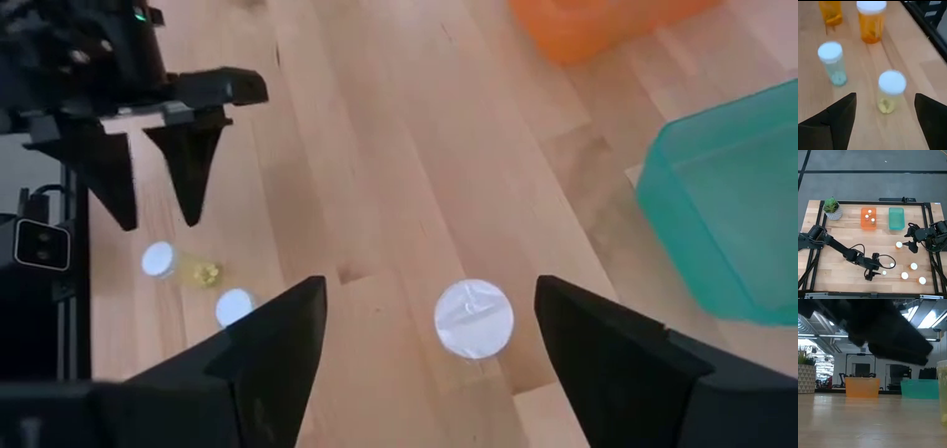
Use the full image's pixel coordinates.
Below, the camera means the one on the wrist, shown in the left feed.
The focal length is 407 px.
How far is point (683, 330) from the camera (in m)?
0.269
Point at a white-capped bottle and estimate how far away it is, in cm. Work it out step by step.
Pixel: (474, 317)
Edge pixels: (434, 319), (514, 319)
Size in pixels = 514 - 434 = 80 px
Actual size ≈ 4.5 cm
Distance from the camera = focal length * actual size / size in pixels = 407 * 4.5 / 80 = 22.9 cm
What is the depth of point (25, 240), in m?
0.340
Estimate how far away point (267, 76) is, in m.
0.419
